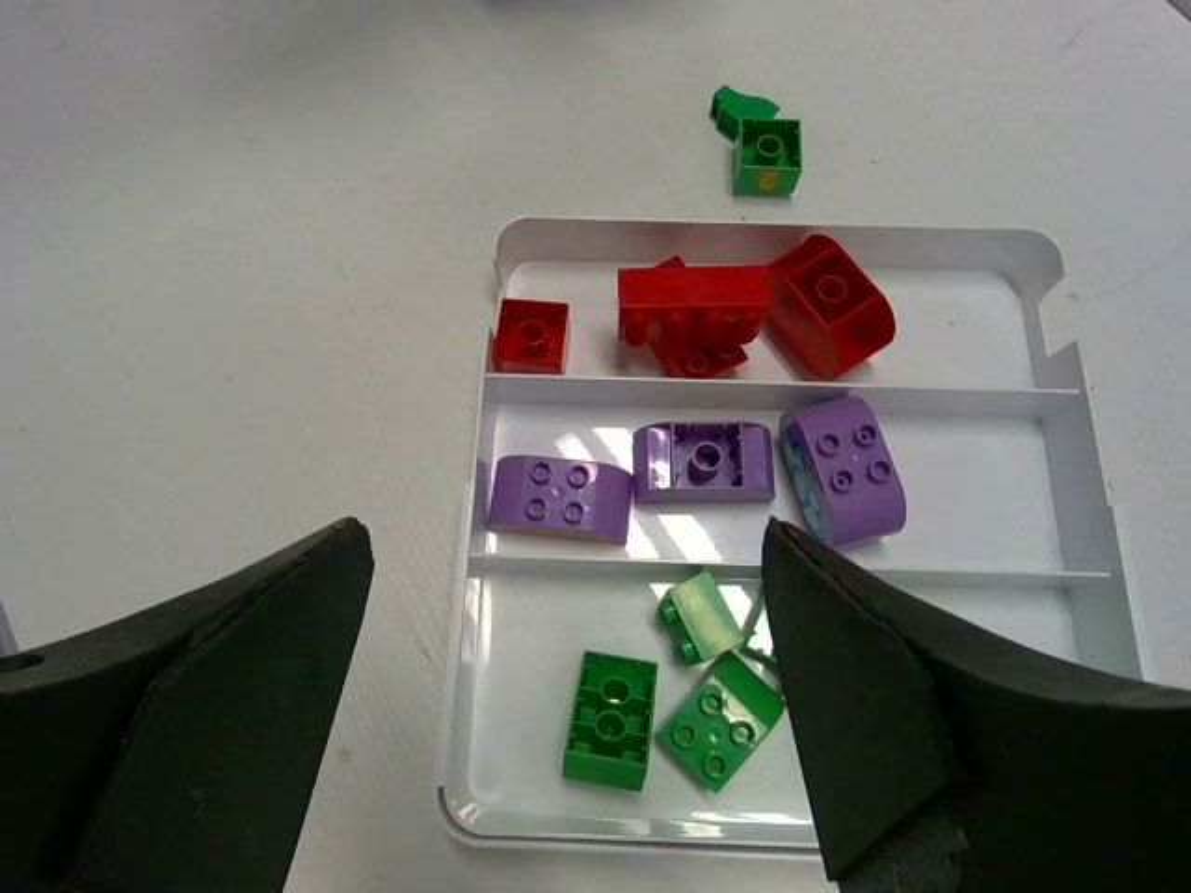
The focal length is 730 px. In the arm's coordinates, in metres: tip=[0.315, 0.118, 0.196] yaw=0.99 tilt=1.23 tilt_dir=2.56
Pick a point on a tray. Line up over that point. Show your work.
Tray: at (987, 413)
Spot straight below the gripper: (580, 631)
Gap right in the image ≈ 0.189 m
Gap up in the image ≈ 0.100 m
Image right, in the arm's axes = (cos(yaw), sin(yaw)) = (cos(0.99), sin(0.99)) = (0.549, 0.836)
Image up, in the arm's axes = (-sin(yaw), cos(yaw)) = (-0.836, 0.549)
Move = gap right * image right + gap up * image up = 0.189 * (0.549, 0.836) + 0.100 * (-0.836, 0.549) = (0.020, 0.213) m
Target = tip + move = (0.315, 0.118) + (0.020, 0.213) = (0.335, 0.331) m
Distance to move = sqrt(0.020^2 + 0.213^2) = 0.214 m
Lined up before moving (within 0.02 m)? 0.214 >= 0.02, so no
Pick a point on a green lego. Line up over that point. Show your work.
Green lego: at (615, 696)
Spot straight below the gripper: (580, 631)
Gap right in the image ≈ 0.015 m
Gap up in the image ≈ -0.028 m
Image right, in the arm's axes = (cos(yaw), sin(yaw)) = (cos(0.99), sin(0.99)) = (0.549, 0.836)
Image up, in the arm's axes = (-sin(yaw), cos(yaw)) = (-0.836, 0.549)
Move = gap right * image right + gap up * image up = 0.015 * (0.549, 0.836) + (-0.028) * (-0.836, 0.549) = (0.032, -0.003) m
Target = tip + move = (0.315, 0.118) + (0.032, -0.003) = (0.347, 0.115) m
Distance to move = sqrt(0.032^2 + (-0.003)^2) = 0.032 m
Lined up before moving (within 0.02 m)? 0.032 >= 0.02, so no
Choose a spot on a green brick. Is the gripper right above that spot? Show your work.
Green brick: at (693, 609)
Spot straight below the gripper: (580, 631)
Gap right in the image ≈ 0.045 m
Gap up in the image ≈ 0.006 m
Image right, in the arm's axes = (cos(yaw), sin(yaw)) = (cos(0.99), sin(0.99)) = (0.549, 0.836)
Image up, in the arm's axes = (-sin(yaw), cos(yaw)) = (-0.836, 0.549)
Move = gap right * image right + gap up * image up = 0.045 * (0.549, 0.836) + 0.006 * (-0.836, 0.549) = (0.020, 0.041) m
Target = tip + move = (0.315, 0.118) + (0.020, 0.041) = (0.335, 0.159) m
Distance to move = sqrt(0.020^2 + 0.041^2) = 0.046 m
Lined up (within 0.02 m)? 0.046 >= 0.02, so no
